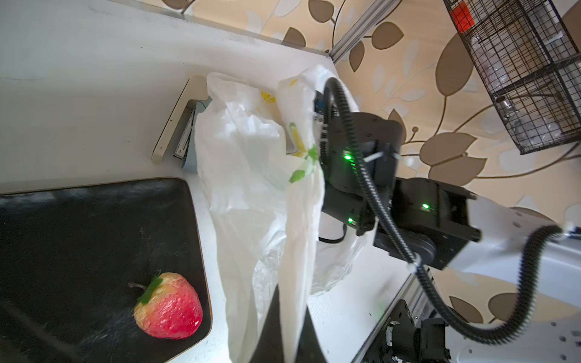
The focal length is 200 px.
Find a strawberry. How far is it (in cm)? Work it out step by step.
Pixel: (168, 308)
Endpoints: (157, 276), (175, 339)
Apparent span = √((175 - 157)² + (339 - 276)²) = 66 px
Actual span ≈ 6.8 cm
Depth = focal length · actual span / apparent span = 200 · 6.8 / 66 = 20.6 cm
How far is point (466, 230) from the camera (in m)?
0.181
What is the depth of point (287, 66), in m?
0.548
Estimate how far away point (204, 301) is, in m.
0.266
